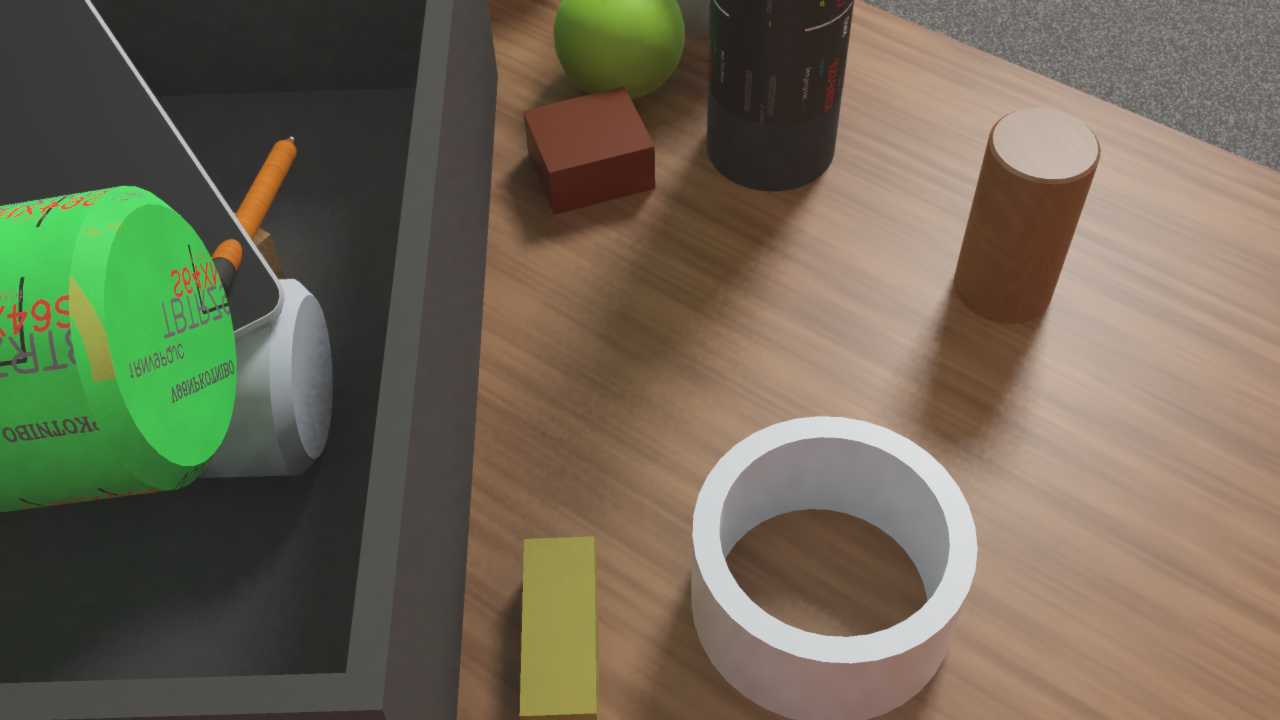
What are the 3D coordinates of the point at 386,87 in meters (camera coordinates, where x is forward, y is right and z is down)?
(0.650, -0.124, -0.133)

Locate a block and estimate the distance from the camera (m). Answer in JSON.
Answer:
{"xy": [559, 630], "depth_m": 0.450}

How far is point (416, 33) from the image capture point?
624mm

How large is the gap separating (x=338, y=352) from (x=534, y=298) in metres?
0.085

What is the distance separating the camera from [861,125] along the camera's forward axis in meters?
0.632

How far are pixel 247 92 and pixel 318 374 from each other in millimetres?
211

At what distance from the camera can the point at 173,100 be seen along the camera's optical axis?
0.649m

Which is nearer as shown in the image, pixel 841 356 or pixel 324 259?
pixel 841 356

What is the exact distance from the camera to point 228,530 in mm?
500

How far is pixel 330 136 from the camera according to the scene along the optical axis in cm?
63.1

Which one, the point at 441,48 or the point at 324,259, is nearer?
the point at 441,48

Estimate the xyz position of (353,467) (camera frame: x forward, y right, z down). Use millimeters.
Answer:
(516, -111, 42)

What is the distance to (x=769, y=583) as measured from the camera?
0.485 m

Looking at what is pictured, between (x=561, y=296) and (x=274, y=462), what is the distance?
0.149m

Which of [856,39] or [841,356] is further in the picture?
[856,39]

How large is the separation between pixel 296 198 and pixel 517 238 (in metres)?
0.105

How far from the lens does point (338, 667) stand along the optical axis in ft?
1.525

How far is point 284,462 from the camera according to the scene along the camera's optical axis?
0.477 metres
